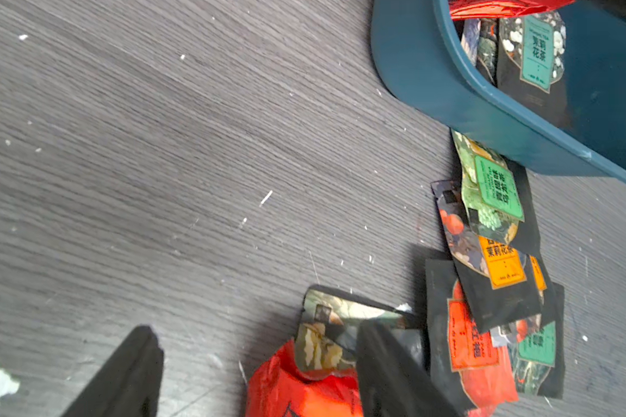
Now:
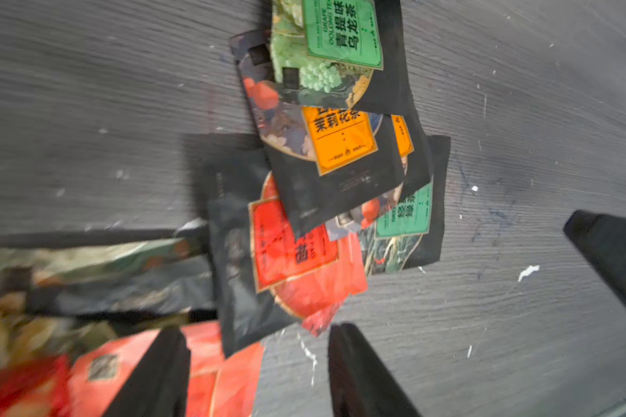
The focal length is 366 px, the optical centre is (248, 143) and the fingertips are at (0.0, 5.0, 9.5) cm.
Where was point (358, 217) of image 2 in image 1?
[514, 331]
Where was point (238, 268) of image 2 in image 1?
[441, 347]
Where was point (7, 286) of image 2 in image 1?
[317, 317]
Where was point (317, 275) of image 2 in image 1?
[485, 372]
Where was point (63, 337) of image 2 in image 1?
[345, 364]
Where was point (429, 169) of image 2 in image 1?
[555, 309]
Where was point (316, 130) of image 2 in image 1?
[488, 255]
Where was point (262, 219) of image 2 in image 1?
[454, 314]
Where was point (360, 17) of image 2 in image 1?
[507, 182]
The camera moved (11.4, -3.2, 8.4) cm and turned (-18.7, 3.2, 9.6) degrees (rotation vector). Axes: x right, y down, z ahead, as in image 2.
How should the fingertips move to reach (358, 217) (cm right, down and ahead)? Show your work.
In image 1: (514, 331)
Lens distortion: small
Without the rotation = (514, 331) rotated by (18.7, -3.2, -9.6) degrees = (479, 156)
Disparity in x = 479 - 358 = 121 px
Pixels from centre = 479 - 248 = 231 px
Depth = (focal length * move right - pixels from centre * move ahead) / disparity = (366 * 11.4 - 231 * 8.4) / 121 = (4172.4 - 1940.4) / 121 = 2232 / 121 = 18.4 cm
Right of the camera: about 5.5 cm
Down from the camera: about 3.5 cm
Offset = (right, down, depth) - fingertips = (5.5, 3.5, 18.4) - (0.0, 5.0, 9.5) = (5.5, -1.5, 8.9) cm
Would the fingertips close on that exact spot? no
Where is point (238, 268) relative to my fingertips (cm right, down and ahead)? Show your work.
In image 1: (441, 347)
Lens distortion: small
Without the rotation = (441, 347) rotated by (18.7, -3.2, -9.6) degrees = (416, 180)
Disparity in x = 416 - 238 = 178 px
Pixels from centre = 416 - 248 = 168 px
Depth = (focal length * move right - pixels from centre * move ahead) / disparity = (366 * 11.4 - 168 * 8.4) / 178 = (4172.4 - 1411.2) / 178 = 2761.2 / 178 = 15.5 cm
Right of the camera: about -0.4 cm
Down from the camera: about 5.0 cm
Offset = (right, down, depth) - fingertips = (-0.4, 5.0, 15.5) - (0.0, 5.0, 9.5) = (-0.4, 0.0, 6.0) cm
Would the fingertips close on that exact spot? no
